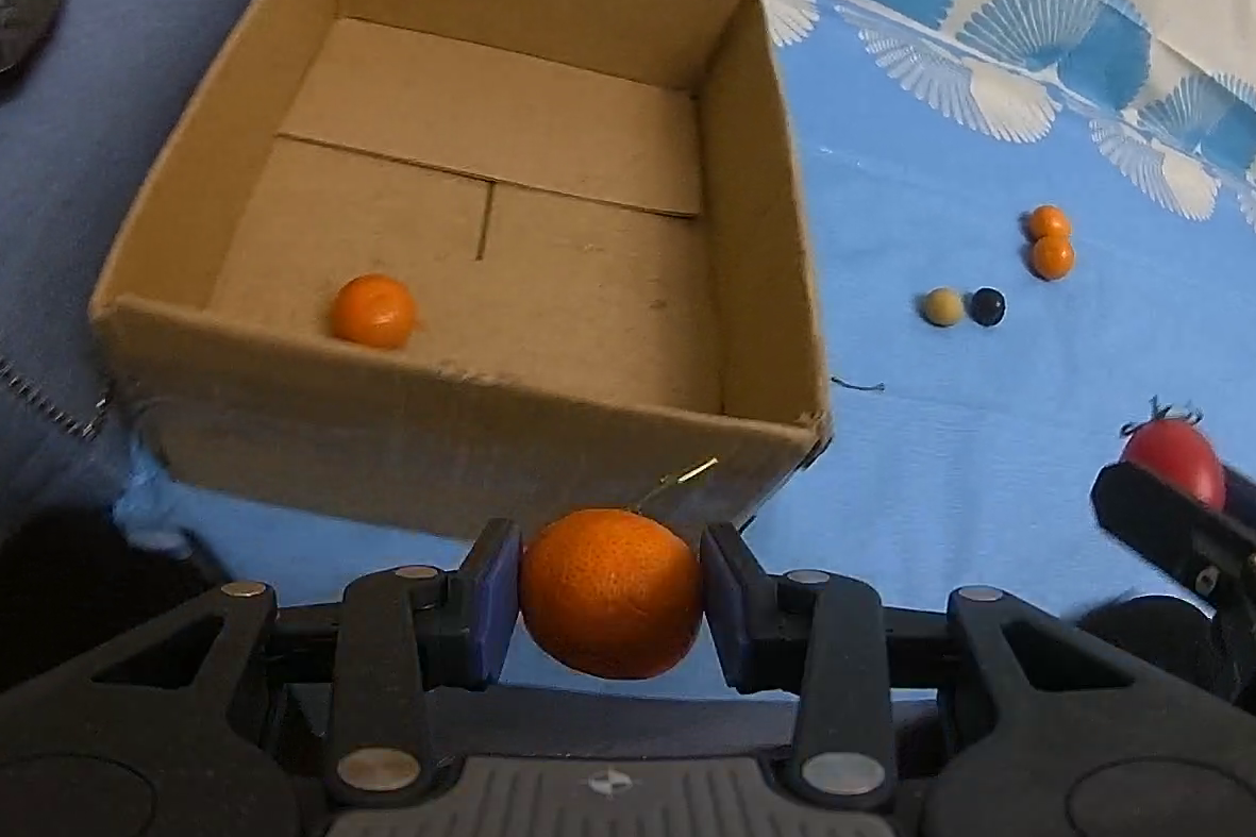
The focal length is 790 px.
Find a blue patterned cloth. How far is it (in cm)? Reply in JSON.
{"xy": [1011, 468], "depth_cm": 47.0}
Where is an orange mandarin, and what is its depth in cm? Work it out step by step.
Pixel: (613, 592)
Edge pixels: (610, 508), (610, 679)
Size in pixels = 679 − 508 = 171 px
Actual size ≈ 3.0 cm
Distance from the camera = focal length × actual size ÷ size in pixels = 790 × 3.0 ÷ 171 = 13.9 cm
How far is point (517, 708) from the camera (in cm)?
32.9
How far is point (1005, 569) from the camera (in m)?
0.424
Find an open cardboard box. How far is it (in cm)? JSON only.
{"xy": [469, 457], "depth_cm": 30.0}
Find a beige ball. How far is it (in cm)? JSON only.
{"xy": [942, 308], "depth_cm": 51.6}
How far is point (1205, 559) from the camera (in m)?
0.129
